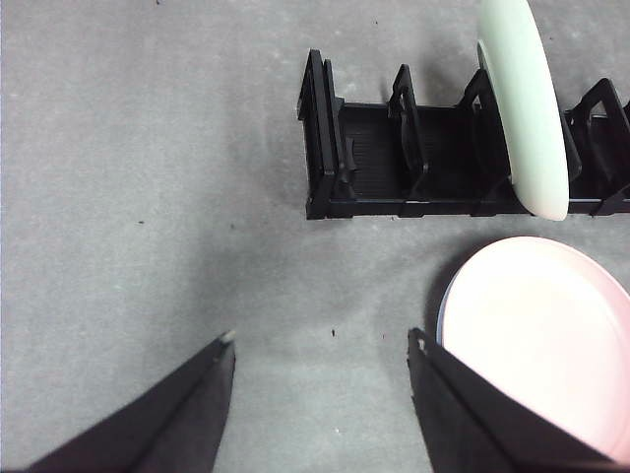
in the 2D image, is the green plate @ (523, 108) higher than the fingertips Yes.
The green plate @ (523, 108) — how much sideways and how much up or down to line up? 130mm to the right and 47mm up.
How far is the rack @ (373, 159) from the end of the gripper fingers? 325mm.
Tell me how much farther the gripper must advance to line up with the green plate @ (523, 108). 198mm.
